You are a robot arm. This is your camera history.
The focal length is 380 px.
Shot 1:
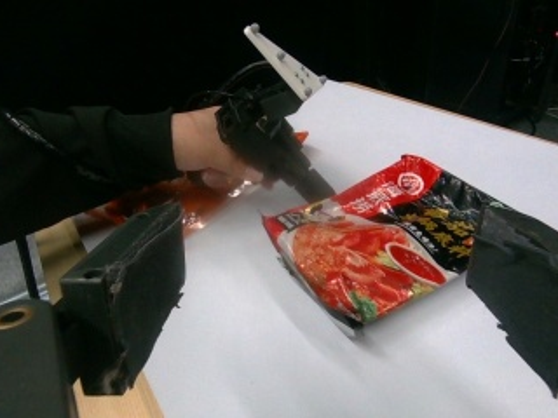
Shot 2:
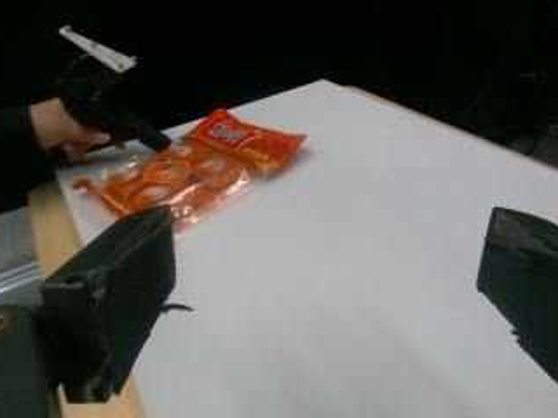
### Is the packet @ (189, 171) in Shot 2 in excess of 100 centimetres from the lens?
No.

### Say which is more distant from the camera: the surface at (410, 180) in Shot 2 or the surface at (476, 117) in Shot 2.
Probably the surface at (476, 117) in Shot 2.

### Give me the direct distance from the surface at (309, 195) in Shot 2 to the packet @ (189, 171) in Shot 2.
15.2 centimetres or so.

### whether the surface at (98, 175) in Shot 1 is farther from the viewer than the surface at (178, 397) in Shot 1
Yes.

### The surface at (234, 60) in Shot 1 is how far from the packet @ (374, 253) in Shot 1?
It comes to 115.8 centimetres.

